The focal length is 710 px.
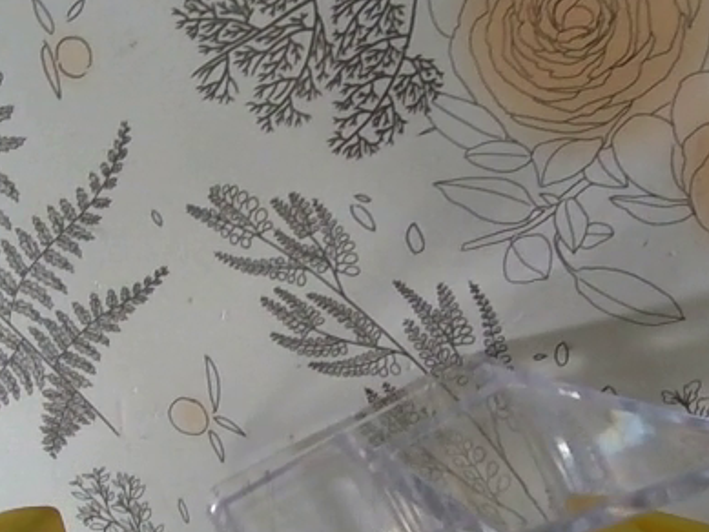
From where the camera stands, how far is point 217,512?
0.147 metres

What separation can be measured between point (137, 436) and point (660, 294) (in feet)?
0.346

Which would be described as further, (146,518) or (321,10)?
(146,518)

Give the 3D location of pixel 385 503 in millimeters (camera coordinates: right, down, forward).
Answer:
(6, 47, 141)

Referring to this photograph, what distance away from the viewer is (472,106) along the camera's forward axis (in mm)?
127

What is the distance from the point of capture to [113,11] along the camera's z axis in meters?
0.127

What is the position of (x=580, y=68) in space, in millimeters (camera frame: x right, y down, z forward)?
(38, -34, 124)

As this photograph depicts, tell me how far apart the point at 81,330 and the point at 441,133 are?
8.1 centimetres

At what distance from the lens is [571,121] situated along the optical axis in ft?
0.413

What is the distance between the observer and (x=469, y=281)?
13.3 cm

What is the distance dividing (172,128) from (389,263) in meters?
0.048

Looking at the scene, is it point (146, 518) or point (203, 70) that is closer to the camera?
point (203, 70)

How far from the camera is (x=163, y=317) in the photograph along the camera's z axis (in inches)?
5.48

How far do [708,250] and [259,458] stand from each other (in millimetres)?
93

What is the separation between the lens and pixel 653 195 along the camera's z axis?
5.03 inches

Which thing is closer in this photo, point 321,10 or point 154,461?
point 321,10

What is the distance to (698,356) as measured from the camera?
5.24 inches
